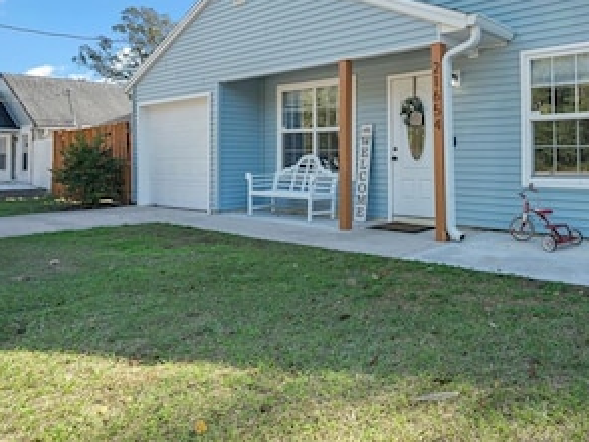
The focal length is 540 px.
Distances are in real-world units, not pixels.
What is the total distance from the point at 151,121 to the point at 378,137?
226 inches

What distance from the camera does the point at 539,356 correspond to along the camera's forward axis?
2.75 m

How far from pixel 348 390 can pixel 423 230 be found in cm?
504

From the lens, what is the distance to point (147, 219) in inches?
395

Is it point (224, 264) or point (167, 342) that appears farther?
point (224, 264)

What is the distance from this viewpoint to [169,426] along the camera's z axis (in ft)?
8.09

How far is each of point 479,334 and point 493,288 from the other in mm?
1158

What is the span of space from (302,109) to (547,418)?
8.34 metres

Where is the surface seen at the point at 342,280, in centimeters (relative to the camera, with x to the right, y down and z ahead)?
(47, 52, 482)

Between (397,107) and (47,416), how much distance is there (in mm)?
6791

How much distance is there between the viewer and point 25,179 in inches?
1025

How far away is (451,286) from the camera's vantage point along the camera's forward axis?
4383mm

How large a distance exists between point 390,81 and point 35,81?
23774mm

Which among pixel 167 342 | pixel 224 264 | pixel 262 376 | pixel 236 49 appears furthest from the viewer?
pixel 236 49

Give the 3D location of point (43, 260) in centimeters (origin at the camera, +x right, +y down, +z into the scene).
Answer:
(-246, 38, 648)

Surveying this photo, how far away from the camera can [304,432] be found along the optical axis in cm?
227

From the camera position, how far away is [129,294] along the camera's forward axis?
4769 mm

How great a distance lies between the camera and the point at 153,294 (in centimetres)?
472

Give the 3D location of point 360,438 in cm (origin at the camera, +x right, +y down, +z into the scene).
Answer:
(28, 86, 217)

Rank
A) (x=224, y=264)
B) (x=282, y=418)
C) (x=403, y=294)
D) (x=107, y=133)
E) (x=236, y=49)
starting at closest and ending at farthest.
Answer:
(x=282, y=418) < (x=403, y=294) < (x=224, y=264) < (x=236, y=49) < (x=107, y=133)

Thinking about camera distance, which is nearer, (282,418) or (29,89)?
(282,418)

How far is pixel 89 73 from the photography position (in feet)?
135

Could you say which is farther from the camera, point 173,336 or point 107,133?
point 107,133
